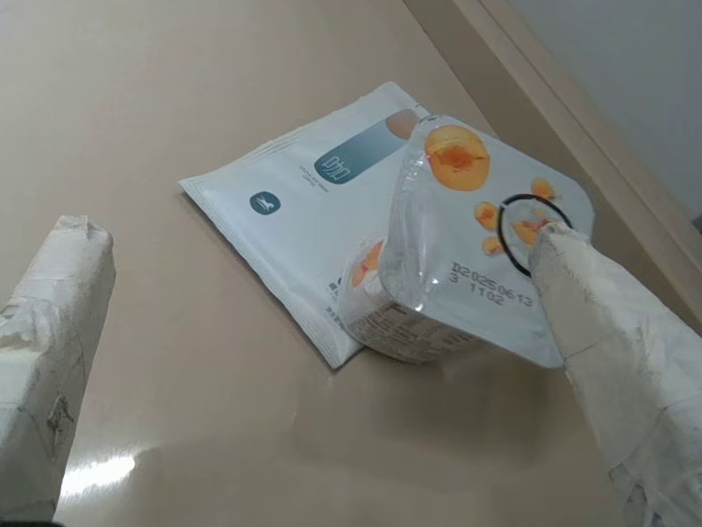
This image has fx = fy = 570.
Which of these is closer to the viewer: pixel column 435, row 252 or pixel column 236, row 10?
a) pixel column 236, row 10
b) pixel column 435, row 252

b) pixel column 435, row 252

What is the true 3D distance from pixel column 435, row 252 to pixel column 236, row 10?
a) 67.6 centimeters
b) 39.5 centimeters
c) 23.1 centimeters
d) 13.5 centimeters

c) 23.1 centimeters

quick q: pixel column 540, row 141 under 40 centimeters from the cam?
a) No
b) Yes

b) Yes

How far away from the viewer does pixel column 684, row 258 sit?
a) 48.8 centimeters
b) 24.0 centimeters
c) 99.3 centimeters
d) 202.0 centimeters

b) 24.0 centimeters

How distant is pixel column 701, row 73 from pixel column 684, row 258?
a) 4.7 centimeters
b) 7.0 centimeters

b) 7.0 centimeters

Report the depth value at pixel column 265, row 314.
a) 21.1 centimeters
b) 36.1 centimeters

a) 21.1 centimeters

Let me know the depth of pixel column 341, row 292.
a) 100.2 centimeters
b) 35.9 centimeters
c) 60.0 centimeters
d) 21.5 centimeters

d) 21.5 centimeters

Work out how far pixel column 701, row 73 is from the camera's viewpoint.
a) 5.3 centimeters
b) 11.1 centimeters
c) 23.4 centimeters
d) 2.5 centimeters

c) 23.4 centimeters

